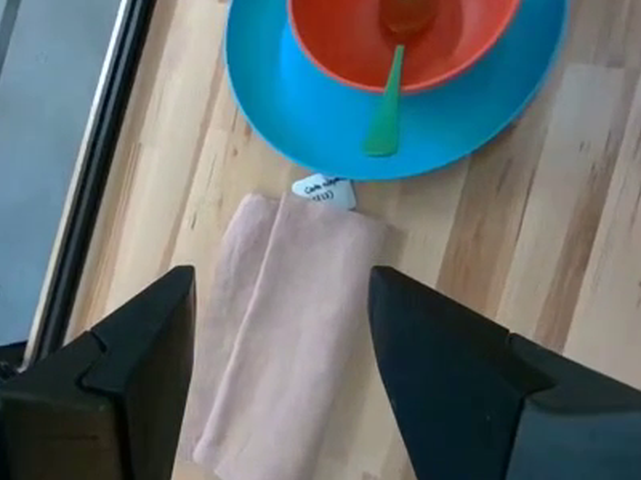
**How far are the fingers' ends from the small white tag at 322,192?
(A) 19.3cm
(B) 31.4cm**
B

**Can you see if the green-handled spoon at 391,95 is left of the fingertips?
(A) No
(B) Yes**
A

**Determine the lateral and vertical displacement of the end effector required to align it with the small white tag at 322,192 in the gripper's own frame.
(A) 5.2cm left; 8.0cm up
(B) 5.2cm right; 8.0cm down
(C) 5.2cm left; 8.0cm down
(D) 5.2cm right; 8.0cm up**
B

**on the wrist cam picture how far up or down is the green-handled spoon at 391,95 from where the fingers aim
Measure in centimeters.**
0.8cm up.

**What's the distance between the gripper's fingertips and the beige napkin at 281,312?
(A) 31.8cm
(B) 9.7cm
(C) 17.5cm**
A

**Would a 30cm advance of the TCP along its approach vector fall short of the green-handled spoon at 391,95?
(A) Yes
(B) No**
B

